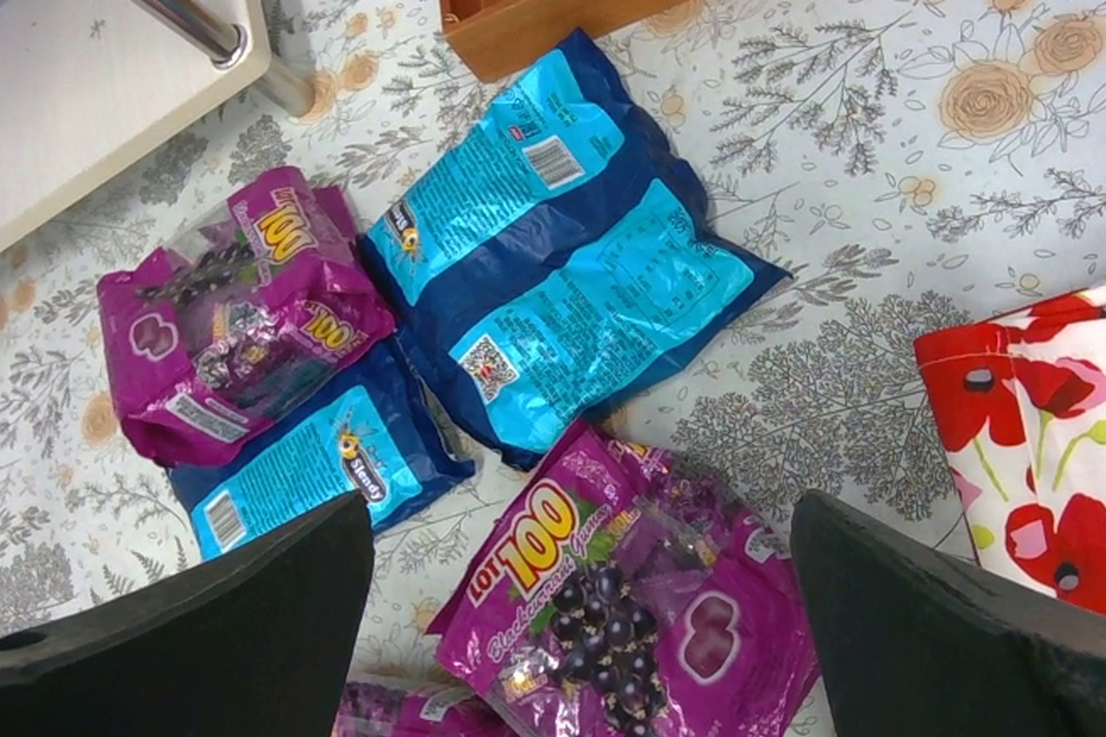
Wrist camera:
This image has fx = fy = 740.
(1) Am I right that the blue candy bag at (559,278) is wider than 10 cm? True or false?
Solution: true
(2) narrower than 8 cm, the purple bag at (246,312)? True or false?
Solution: false
